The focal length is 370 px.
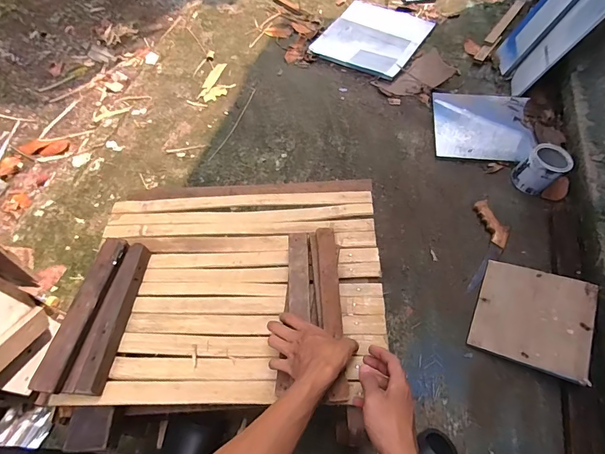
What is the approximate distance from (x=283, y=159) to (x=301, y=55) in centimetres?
56.6

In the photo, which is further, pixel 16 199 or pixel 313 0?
pixel 313 0

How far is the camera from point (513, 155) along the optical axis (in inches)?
46.29

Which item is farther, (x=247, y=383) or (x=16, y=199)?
(x=16, y=199)

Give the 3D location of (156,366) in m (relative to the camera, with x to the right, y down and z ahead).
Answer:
(-0.224, 0.214, 0.591)

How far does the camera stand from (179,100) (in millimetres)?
1489

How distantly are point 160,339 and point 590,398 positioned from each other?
0.932 metres

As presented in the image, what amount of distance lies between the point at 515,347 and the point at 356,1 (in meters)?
1.619

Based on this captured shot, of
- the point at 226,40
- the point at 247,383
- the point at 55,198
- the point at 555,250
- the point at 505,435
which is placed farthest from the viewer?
the point at 226,40

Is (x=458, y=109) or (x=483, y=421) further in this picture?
(x=458, y=109)

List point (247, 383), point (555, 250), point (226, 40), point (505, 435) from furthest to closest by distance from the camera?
point (226, 40) → point (555, 250) → point (505, 435) → point (247, 383)

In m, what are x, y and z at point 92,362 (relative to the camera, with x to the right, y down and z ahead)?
(-0.306, 0.197, 0.562)

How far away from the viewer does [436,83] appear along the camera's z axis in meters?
1.377

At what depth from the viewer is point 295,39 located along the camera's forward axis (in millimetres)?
1620

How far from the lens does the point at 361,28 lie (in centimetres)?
161.0

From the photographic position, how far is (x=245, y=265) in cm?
67.1

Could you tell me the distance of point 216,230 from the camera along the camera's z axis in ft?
2.321

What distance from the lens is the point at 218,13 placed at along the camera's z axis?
1.777m

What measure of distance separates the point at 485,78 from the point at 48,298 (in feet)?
5.387

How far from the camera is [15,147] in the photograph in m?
1.483

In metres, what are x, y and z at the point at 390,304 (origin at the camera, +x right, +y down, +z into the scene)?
(0.239, 0.208, 1.010)

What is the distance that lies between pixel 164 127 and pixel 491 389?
52.78 inches

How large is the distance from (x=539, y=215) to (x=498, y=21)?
0.995m
